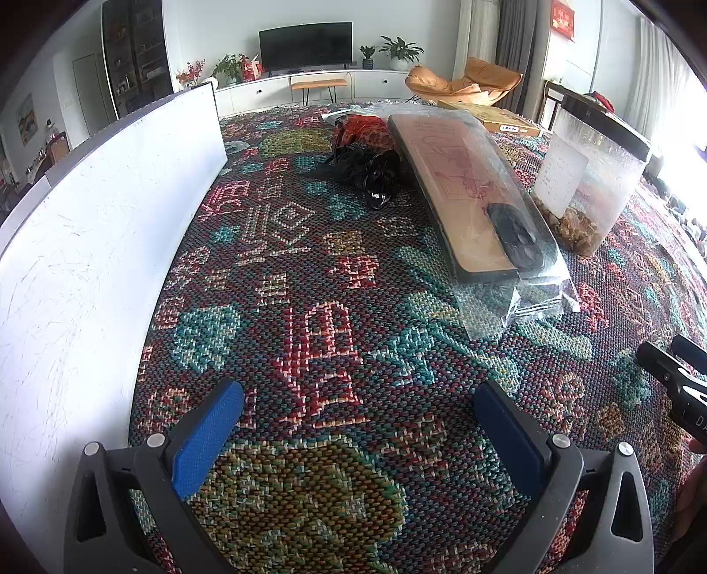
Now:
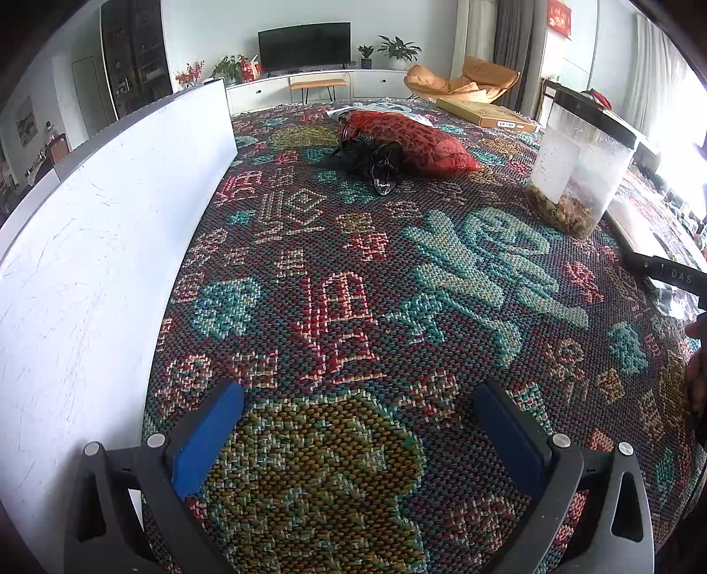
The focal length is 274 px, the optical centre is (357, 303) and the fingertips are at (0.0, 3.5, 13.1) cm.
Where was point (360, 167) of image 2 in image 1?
[353, 177]
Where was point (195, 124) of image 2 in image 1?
[183, 130]
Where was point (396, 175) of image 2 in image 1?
[391, 186]
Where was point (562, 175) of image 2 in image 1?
[568, 187]
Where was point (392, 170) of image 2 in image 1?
[387, 181]
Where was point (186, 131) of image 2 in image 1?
[173, 137]
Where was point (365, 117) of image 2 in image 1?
[362, 122]
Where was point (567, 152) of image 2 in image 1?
[574, 162]
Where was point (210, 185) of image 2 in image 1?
[195, 197]
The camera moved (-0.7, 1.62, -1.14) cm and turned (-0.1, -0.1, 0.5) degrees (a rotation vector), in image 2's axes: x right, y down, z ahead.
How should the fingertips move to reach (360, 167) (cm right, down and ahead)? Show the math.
In image 1: (353, 177)
Lens distortion: too large to triangulate
Depth: about 20.5 cm
Right of the camera: about 0.3 cm
Down from the camera: about -11.2 cm
From the fingertips = (right, down, depth) - fingertips = (0.3, -11.2, 20.5) - (0.0, 3.5, 13.1) = (0.3, -14.7, 7.4) cm
Between the fingers? no
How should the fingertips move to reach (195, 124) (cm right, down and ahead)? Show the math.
In image 1: (183, 130)
Lens distortion: too large to triangulate
Depth: about 15.4 cm
Right of the camera: about -12.9 cm
Down from the camera: about -14.3 cm
From the fingertips = (right, down, depth) - fingertips = (-12.9, -14.3, 15.4) - (0.0, 3.5, 13.1) = (-12.9, -17.8, 2.3) cm
Between the fingers? no
